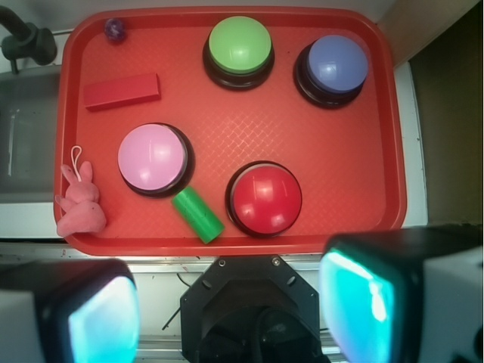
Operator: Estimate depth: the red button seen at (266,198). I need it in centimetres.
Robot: Roughly 25.4 cm from the viewpoint.
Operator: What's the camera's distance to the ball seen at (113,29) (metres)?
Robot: Maybe 0.285 m.
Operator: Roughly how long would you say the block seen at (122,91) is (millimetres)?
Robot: It measures roughly 93 mm.
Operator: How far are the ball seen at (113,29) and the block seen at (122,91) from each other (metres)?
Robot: I get 0.080 m.
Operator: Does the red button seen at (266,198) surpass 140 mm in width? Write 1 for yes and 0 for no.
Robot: 0
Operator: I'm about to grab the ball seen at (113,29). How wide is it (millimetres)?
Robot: Roughly 23 mm.
